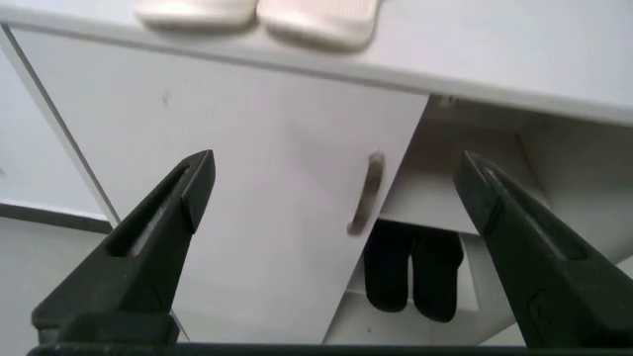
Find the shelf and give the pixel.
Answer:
[434,212]

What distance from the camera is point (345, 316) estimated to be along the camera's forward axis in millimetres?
698
